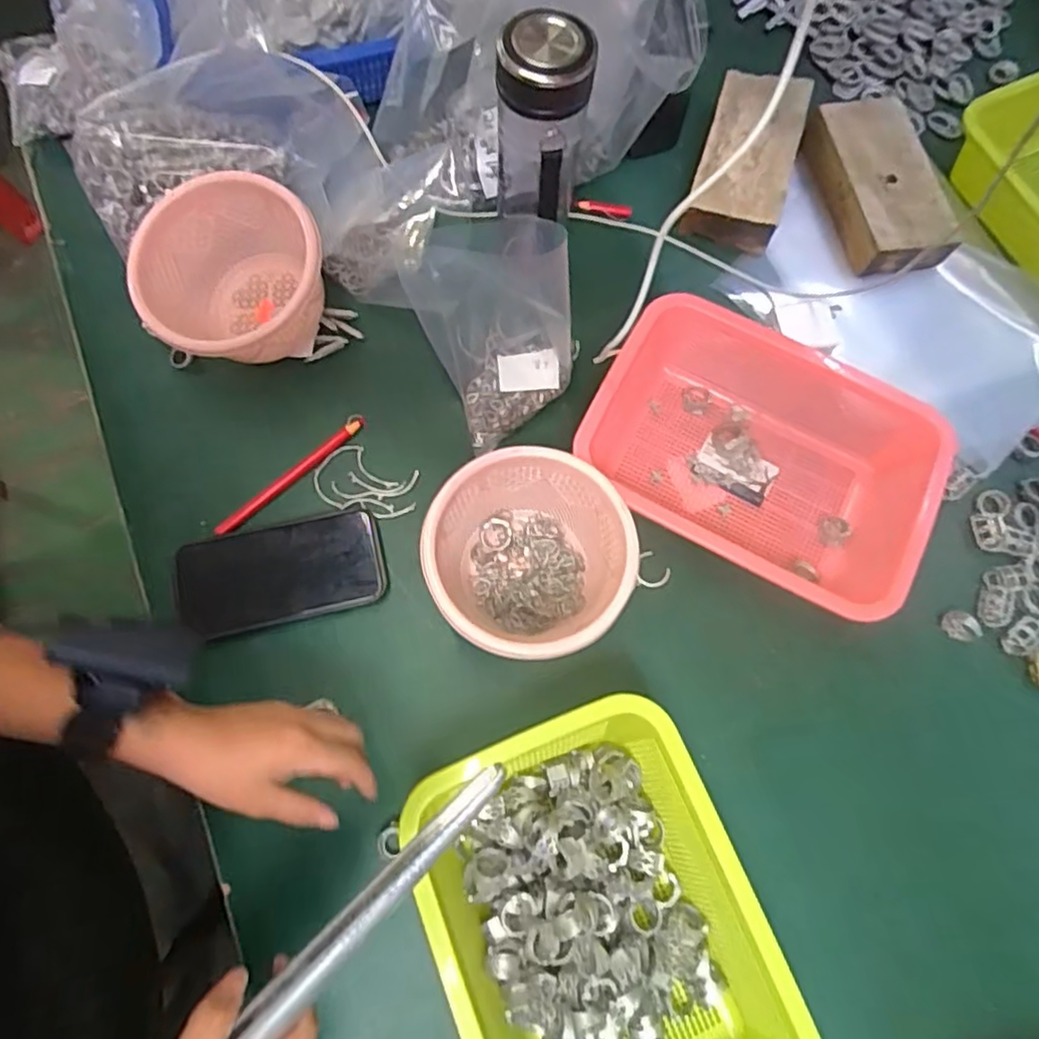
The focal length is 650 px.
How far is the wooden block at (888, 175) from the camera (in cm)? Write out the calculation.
Edge pixels: (824, 103), (899, 269)
Physical span across the view ~ 17.8 cm
Apparent span = sqrt((899 - 824)**2 + (269 - 103)**2) = 182 px
Depth = focal length * physical span / apparent span = 650 * 17.8 / 182 = 63.6 cm
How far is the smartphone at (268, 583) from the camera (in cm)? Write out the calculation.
Edge pixels: (176, 598), (383, 552)
Physical span across the view ~ 16.9 cm
Apparent span = sqrt((383 - 176)**2 + (598 - 552)**2) = 212 px
Depth = focal length * physical span / apparent span = 650 * 16.9 / 212 = 51.8 cm
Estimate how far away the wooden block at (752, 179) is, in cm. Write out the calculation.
Edge pixels: (775, 76), (722, 245)
Physical span across the view ~ 17.7 cm
Apparent span = sqrt((775 - 722)**2 + (245 - 76)**2) = 177 px
Depth = focal length * physical span / apparent span = 650 * 17.7 / 177 = 65.0 cm
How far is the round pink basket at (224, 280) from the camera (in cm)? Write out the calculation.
Edge pixels: (125, 265), (322, 265)
Physical span across the view ~ 16.7 cm
Apparent span = 322 - 125 = 197 px
Depth = focal length * physical span / apparent span = 650 * 16.7 / 197 = 55.1 cm
